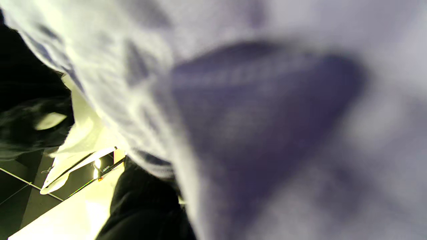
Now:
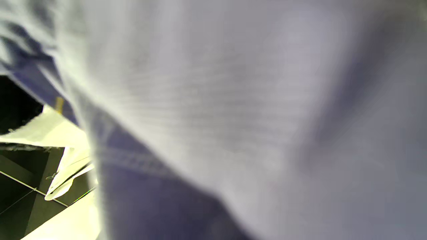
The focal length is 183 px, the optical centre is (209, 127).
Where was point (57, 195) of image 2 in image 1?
[52, 189]
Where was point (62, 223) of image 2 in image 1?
[57, 216]
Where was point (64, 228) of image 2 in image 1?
[60, 221]
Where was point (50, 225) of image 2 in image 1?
[46, 218]
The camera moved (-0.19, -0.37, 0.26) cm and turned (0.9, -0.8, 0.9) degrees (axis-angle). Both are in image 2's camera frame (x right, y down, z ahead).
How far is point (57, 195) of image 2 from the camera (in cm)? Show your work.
In image 1: (52, 189)
Lens distortion: small
Corrected for the turn = (52, 189) rotated by (-0.9, 0.8, -0.9) degrees = (57, 194)
Parallax in y = 194 − 195 = -1 px, too small to triangulate
Depth by eye ≈ 133.5 cm
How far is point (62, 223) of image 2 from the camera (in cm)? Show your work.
In image 1: (57, 216)
Lens distortion: small
Corrected for the turn = (57, 216) rotated by (-0.9, 0.8, -0.9) degrees = (62, 221)
Parallax in y = 221 − 223 = -2 px, too small to triangulate
Depth by eye ≈ 85.7 cm
